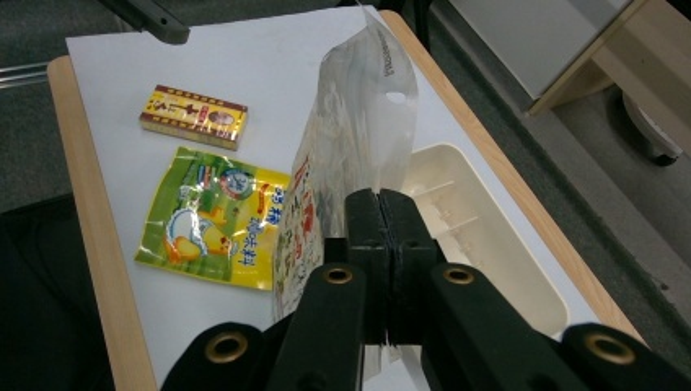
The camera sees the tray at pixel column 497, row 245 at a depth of 15.9 inches.
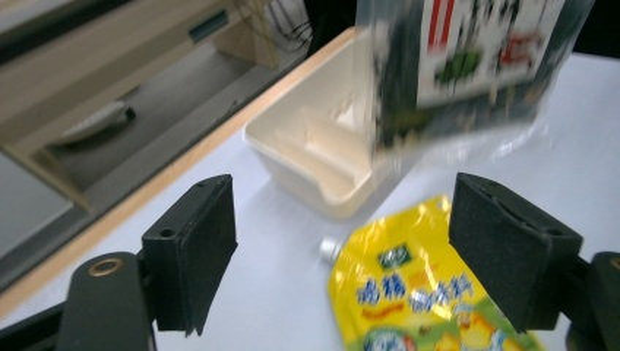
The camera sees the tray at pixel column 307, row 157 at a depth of 14.4 inches.
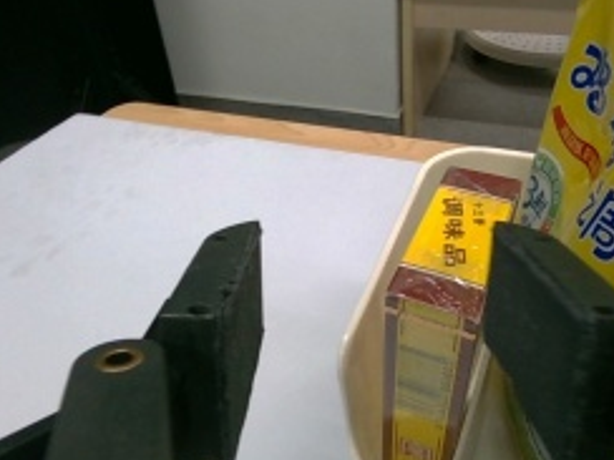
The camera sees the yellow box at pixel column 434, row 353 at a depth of 5.5 inches.
